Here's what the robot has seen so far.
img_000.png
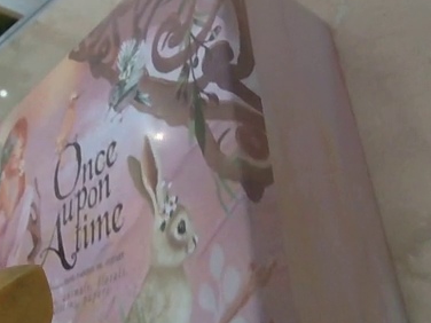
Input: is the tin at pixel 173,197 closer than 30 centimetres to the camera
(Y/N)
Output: Y
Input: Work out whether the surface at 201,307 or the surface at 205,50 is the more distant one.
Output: The surface at 205,50
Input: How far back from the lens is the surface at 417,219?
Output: 17.5 centimetres
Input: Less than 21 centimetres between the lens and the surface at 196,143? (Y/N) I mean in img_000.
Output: Y
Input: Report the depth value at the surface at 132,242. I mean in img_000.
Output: 16.5 centimetres
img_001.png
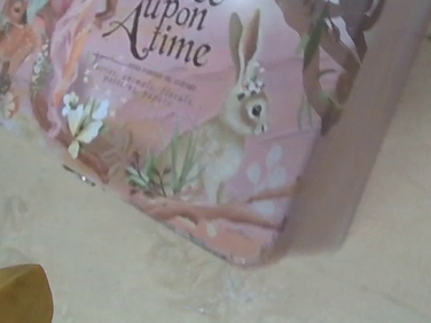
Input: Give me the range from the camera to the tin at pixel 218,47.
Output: 19.3 centimetres
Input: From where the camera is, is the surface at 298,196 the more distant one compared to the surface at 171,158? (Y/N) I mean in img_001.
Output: N
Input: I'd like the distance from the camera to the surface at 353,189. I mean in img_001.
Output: 22.3 centimetres
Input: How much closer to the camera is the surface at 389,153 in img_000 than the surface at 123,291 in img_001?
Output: 12.8 centimetres
